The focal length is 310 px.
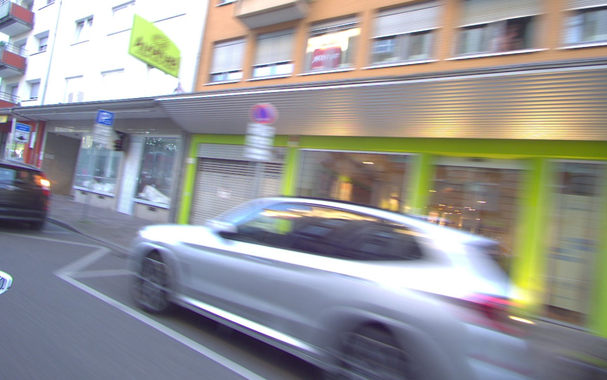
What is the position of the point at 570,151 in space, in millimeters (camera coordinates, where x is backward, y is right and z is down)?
(-5740, 4884, -831)

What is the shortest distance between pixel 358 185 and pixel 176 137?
23.3 feet

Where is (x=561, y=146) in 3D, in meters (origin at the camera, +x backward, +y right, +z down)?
(-5.82, 4.78, -0.94)

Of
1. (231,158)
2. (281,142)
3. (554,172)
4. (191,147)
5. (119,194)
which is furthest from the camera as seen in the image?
(119,194)

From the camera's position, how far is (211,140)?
1062cm

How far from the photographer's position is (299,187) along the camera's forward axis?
9.02 metres

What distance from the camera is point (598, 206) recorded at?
6019 mm

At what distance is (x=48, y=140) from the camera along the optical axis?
17380 mm

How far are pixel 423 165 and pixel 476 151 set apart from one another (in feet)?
3.53

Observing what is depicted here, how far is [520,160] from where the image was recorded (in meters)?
6.36

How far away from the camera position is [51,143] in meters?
17.5

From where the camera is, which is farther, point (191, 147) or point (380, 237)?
point (191, 147)

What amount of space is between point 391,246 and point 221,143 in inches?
342

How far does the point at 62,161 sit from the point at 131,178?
8703 mm

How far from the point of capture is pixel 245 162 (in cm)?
992

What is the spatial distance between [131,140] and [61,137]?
825 centimetres

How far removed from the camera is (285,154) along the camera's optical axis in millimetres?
8993

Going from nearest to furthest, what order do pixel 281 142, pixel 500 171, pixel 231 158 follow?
pixel 500 171 < pixel 281 142 < pixel 231 158

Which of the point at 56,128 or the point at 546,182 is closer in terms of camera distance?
the point at 546,182

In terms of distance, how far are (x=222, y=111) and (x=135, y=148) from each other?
616 cm

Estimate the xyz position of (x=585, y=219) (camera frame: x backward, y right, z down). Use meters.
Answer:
(-5.62, 5.05, 0.36)

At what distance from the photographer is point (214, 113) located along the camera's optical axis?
9009 mm
